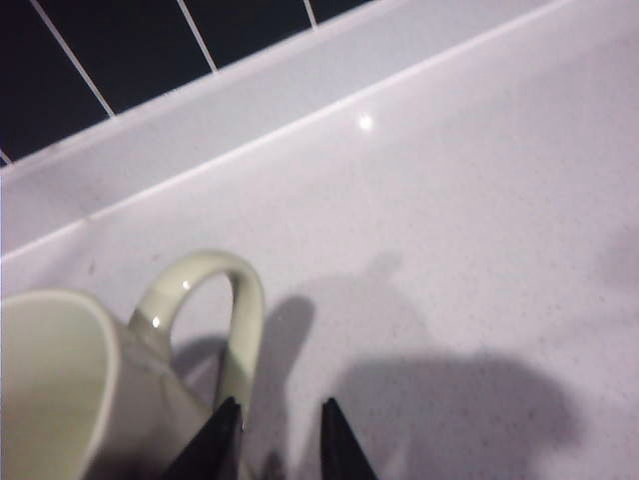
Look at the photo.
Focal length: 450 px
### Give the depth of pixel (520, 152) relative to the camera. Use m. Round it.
0.24 m

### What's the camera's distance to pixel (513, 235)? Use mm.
205 mm

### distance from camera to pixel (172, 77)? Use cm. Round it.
32 cm

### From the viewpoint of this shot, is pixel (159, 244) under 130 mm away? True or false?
false

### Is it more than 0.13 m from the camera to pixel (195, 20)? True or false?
true

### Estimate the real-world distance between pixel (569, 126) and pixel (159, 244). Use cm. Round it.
25 cm

